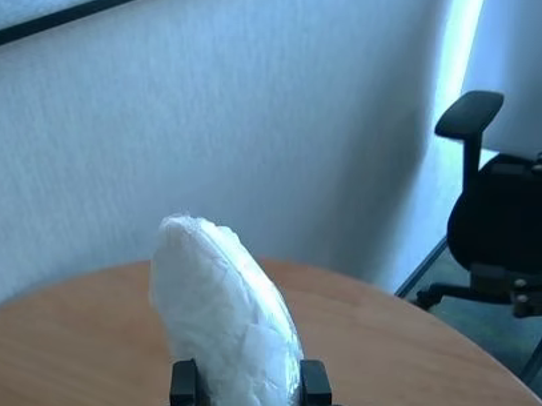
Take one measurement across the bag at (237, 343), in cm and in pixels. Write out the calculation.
Actual span ≈ 3.5 cm
Edge pixels: (195, 360), (293, 322)
Span in the image = √((293 − 195)² + (360 − 322)²) = 105 px
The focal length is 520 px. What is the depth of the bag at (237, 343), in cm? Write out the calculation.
Depth = focal length × actual span ÷ span in the image = 520 × 3.5 ÷ 105 = 17.3 cm
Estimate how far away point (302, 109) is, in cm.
82.3
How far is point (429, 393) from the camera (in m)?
0.388
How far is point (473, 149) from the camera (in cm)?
107.7
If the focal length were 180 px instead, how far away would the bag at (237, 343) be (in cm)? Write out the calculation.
Depth = focal length × actual span ÷ span in the image = 180 × 3.5 ÷ 105 = 6.0 cm
